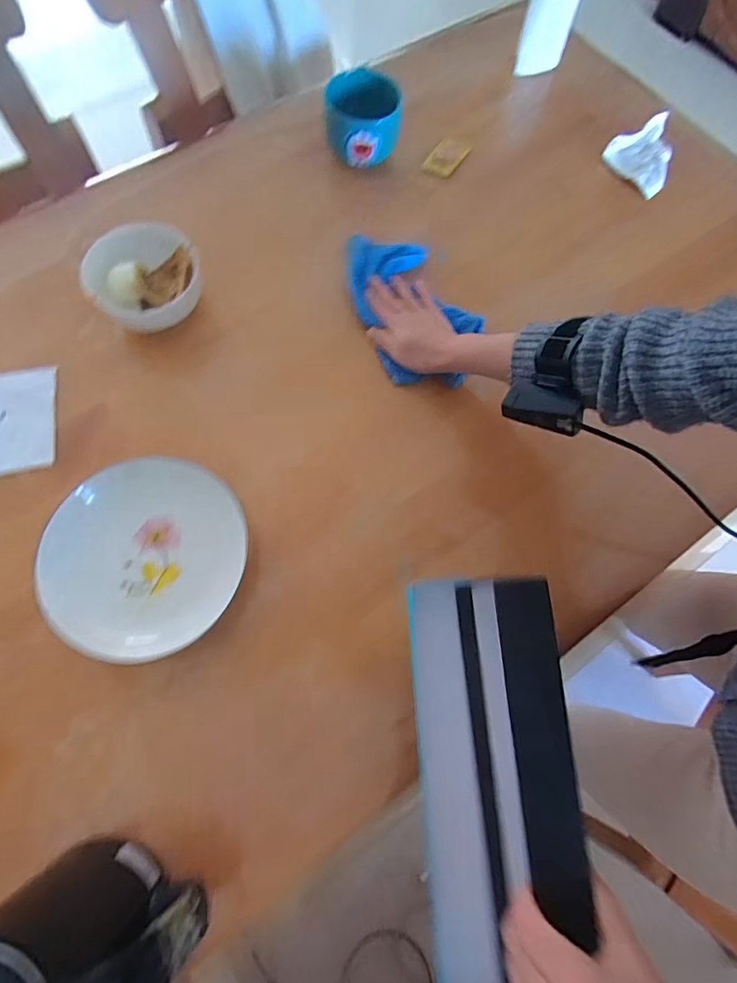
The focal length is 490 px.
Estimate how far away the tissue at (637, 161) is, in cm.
73.8
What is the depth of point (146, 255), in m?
0.568
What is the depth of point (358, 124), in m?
0.651
